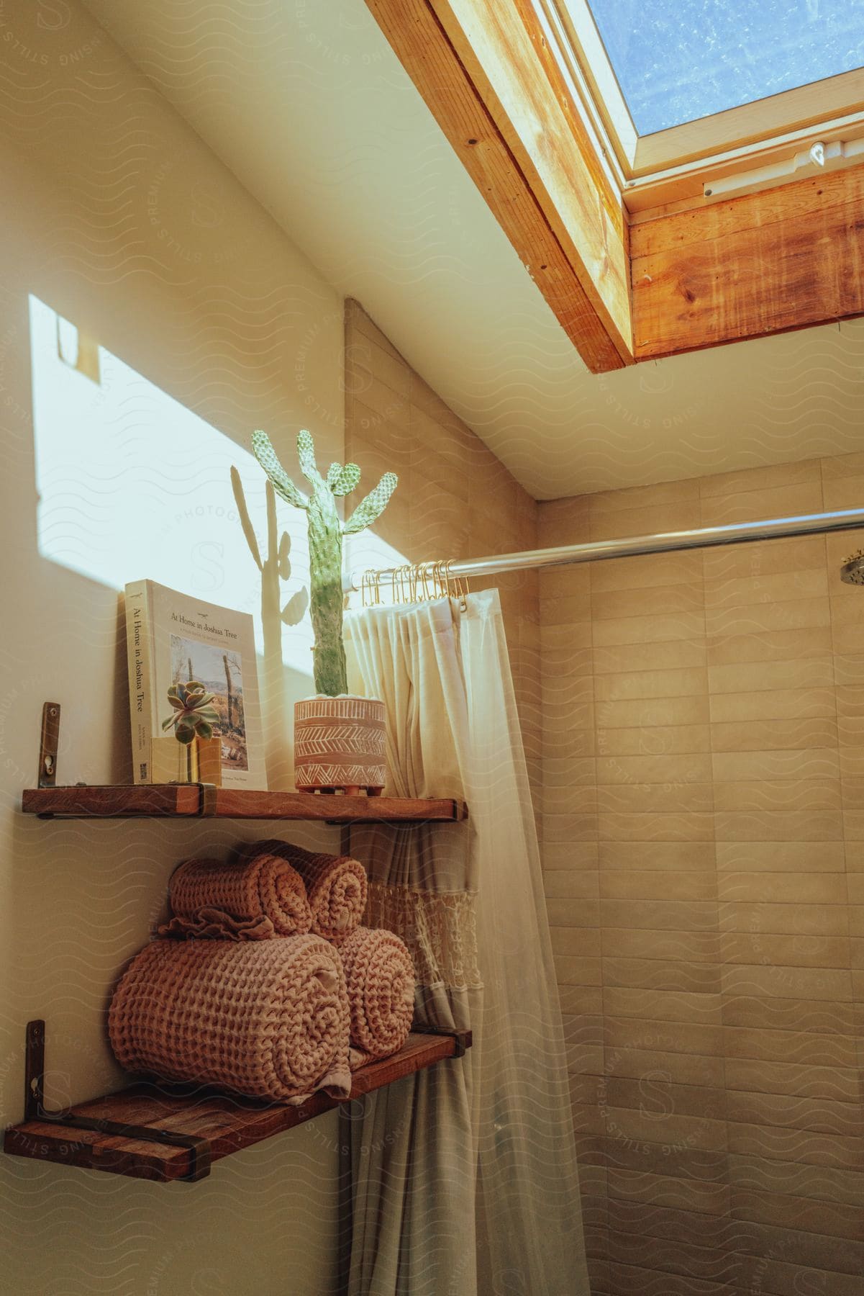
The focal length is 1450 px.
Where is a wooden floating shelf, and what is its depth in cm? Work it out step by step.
Position in the image: (231, 806)
Endpoints: (21, 803), (464, 810)
Apparent size = sqrt((464 - 21)^2 + (810 - 803)^2) = 443 px
Actual size: about 53.4 cm
Distance = focal length * actual size / apparent size = 1450 * 53.4 / 443 = 174.8 cm
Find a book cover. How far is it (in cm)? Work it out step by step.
Position in the image: (183, 659)
Endpoints: (147, 581), (247, 785)
Apparent size = sqrt((247 - 147)^2 + (785 - 581)^2) = 227 px
Actual size: about 31.1 cm
Distance = focal length * actual size / apparent size = 1450 * 31.1 / 227 = 198.7 cm
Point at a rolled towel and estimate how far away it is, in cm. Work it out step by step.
Position in the image: (237, 1015)
Endpoints: (110, 1007), (346, 1025)
Apparent size = sqrt((346 - 110)^2 + (1025 - 1007)^2) = 237 px
Actual size: about 29.8 cm
Distance = focal length * actual size / apparent size = 1450 * 29.8 / 237 = 182.3 cm
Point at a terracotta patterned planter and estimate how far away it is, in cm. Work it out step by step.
Position in the image: (339, 744)
Endpoints: (331, 698), (349, 792)
Apparent size = sqrt((349 - 331)^2 + (792 - 698)^2) = 96 px
Actual size: about 13.9 cm
Distance = focal length * actual size / apparent size = 1450 * 13.9 / 96 = 209.9 cm
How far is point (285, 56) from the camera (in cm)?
202.5
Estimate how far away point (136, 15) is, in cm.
197.5
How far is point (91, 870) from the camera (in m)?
1.859
